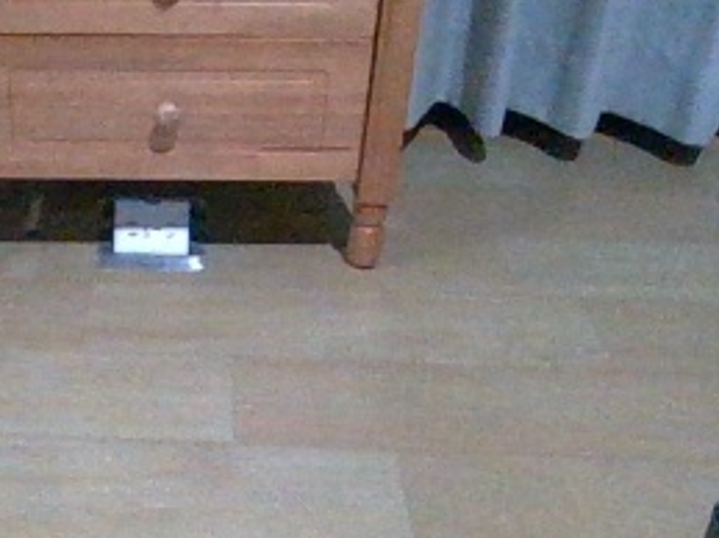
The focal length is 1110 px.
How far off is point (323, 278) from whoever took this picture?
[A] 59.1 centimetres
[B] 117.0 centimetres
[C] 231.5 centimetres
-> [B] 117.0 centimetres
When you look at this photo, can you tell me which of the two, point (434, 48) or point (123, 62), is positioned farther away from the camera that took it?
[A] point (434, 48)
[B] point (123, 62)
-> [A] point (434, 48)
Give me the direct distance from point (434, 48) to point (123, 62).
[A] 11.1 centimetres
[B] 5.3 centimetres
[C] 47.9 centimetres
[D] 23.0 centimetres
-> [C] 47.9 centimetres
